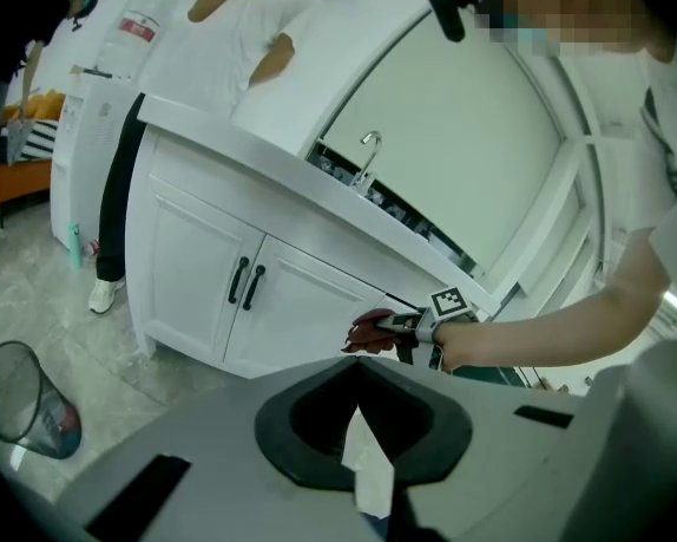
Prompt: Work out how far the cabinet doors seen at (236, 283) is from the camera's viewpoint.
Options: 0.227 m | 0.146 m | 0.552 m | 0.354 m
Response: 0.354 m

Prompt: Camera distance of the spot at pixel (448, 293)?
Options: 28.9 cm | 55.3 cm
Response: 28.9 cm

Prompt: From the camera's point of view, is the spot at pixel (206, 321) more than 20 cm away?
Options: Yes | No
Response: Yes

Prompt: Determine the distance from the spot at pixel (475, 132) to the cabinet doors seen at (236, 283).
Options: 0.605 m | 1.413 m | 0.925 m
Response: 1.413 m

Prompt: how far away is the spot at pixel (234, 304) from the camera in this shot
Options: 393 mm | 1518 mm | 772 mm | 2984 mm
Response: 393 mm

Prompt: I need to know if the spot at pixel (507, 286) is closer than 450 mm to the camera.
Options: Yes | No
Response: No

